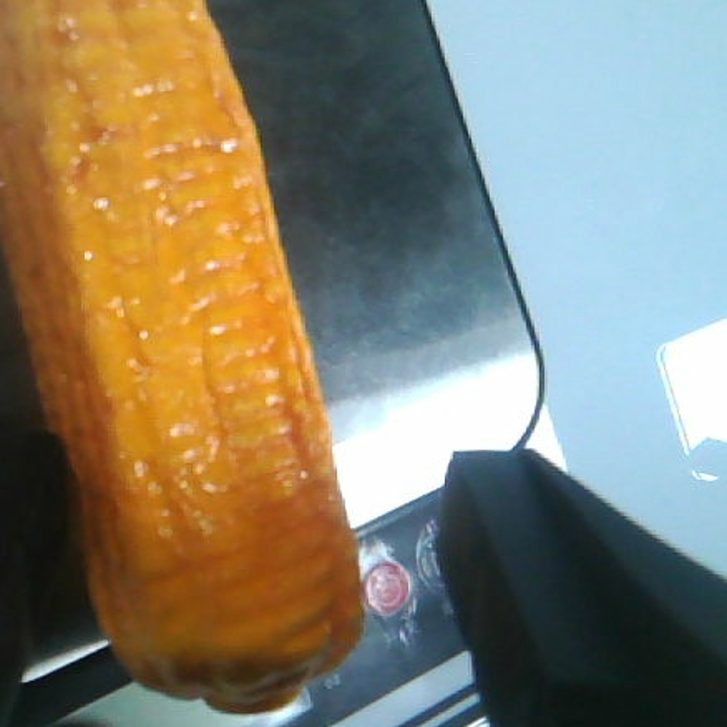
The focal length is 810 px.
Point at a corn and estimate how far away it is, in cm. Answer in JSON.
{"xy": [178, 385], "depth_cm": 10.5}
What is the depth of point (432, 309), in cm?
16.8
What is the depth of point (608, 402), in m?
0.230
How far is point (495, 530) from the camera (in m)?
0.091
